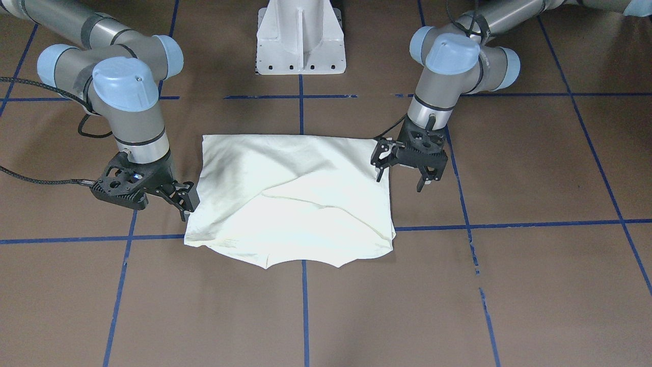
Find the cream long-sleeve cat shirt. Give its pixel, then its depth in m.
(267, 201), 0.831 m
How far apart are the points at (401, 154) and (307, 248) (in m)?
0.301
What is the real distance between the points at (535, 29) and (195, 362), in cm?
135.8
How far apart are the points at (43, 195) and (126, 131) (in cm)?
51.9
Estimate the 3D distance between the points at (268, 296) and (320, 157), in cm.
35.8
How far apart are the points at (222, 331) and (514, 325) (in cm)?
62.5
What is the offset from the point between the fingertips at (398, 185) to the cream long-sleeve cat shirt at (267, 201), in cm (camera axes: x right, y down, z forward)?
-29.9, 3.7, 5.2
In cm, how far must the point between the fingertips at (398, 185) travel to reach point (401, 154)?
9.2
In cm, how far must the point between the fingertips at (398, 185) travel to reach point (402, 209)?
11.5
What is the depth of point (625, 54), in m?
1.129
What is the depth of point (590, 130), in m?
1.001
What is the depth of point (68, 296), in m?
0.753
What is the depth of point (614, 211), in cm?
89.2
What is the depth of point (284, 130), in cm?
95.1
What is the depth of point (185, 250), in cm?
80.4
